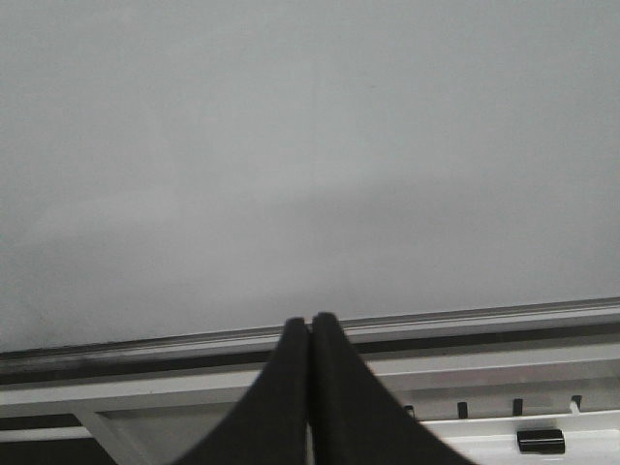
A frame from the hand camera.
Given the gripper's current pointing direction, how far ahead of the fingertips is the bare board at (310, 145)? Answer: 5.3 inches.
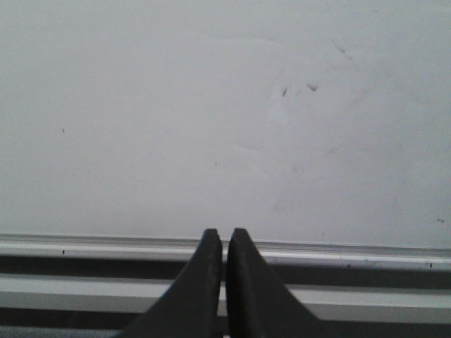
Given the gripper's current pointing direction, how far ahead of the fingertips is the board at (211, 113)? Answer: 5.0 inches.
